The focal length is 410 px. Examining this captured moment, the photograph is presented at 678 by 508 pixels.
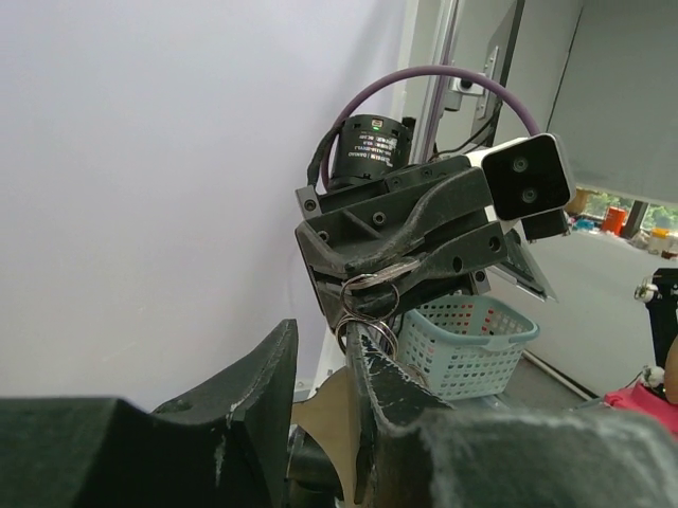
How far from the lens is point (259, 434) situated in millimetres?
77

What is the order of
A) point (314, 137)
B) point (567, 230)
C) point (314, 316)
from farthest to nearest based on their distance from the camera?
point (314, 316) > point (314, 137) > point (567, 230)

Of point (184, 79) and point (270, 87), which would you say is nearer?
point (184, 79)

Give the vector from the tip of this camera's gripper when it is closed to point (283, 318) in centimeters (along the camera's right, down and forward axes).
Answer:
(-11.3, 9.5, 67.2)

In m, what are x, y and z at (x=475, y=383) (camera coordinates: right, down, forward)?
(0.272, 0.262, 0.852)

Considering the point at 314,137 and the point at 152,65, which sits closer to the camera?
the point at 152,65

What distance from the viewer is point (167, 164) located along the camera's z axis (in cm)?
63.9

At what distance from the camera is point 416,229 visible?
165mm

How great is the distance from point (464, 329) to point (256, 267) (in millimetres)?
544

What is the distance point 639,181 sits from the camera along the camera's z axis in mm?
2323

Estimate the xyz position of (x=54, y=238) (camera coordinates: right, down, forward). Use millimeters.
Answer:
(-422, -28, 593)

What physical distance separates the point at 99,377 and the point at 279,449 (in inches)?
27.91

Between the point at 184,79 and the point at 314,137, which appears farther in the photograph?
the point at 314,137

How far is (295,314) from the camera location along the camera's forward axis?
0.83 metres

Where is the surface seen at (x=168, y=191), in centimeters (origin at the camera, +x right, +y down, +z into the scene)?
(-27.8, -10.6, 65.1)

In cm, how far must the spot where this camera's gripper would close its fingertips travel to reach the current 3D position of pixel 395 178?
9.7

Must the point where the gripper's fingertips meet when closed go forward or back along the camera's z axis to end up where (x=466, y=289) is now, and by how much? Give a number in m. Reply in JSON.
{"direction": "forward", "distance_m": 0.078}

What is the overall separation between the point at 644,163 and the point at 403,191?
2.73 m

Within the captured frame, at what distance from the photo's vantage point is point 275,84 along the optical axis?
0.68 m

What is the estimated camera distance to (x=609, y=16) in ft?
8.14

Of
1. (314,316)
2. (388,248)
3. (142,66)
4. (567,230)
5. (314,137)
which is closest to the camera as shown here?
(388,248)

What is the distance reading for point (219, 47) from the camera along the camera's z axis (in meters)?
0.62

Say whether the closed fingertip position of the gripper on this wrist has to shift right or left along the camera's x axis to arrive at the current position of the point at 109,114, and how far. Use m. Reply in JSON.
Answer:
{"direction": "left", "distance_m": 0.327}

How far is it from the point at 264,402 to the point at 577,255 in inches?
107.39

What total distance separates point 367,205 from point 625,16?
308.7 cm

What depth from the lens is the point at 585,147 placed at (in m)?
2.59

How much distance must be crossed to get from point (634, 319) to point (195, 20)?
96.39 inches
